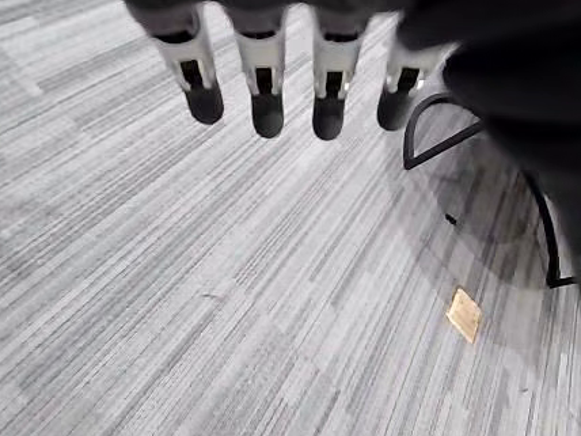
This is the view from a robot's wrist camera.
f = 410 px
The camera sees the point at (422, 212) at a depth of 1.014 m.
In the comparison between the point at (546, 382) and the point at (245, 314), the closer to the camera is the point at (245, 314).
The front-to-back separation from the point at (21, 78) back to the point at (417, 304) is 0.320 m.
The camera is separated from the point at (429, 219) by 1.021 m.
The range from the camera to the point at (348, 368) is 0.719 m.
